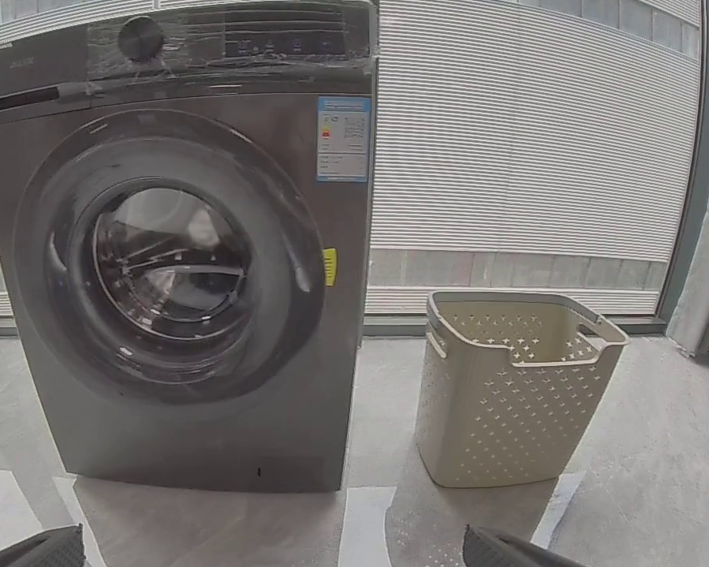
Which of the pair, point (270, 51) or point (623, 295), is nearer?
point (270, 51)

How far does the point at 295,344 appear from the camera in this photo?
2.047 ft

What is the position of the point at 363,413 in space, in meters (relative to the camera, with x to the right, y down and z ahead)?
(0.031, 0.333, 1.031)

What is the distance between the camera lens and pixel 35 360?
571 mm

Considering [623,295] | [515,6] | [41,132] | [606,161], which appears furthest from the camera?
[623,295]

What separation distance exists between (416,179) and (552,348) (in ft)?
2.179

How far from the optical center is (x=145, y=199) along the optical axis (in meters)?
0.537

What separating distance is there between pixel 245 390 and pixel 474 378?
0.395 metres

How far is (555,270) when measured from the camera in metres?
1.567

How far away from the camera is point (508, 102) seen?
1.277m

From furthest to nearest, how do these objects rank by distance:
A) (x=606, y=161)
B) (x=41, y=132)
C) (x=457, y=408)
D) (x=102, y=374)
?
(x=606, y=161), (x=457, y=408), (x=102, y=374), (x=41, y=132)

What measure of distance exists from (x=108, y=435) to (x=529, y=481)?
34.86 inches

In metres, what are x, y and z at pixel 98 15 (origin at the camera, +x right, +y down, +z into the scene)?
(-0.741, -0.869, 0.995)

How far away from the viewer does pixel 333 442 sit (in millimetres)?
701

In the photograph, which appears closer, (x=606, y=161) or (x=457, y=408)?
(x=457, y=408)

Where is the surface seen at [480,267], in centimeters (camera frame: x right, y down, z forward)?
(45.8, -6.1, 149.9)

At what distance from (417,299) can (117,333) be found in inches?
43.08

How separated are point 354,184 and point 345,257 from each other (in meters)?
0.103

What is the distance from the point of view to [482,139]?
51.73 inches

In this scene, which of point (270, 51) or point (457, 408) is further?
point (457, 408)

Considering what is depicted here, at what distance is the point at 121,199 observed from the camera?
1.719ft

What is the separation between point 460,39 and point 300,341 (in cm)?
108.2

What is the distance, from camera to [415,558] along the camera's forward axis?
25.15 inches
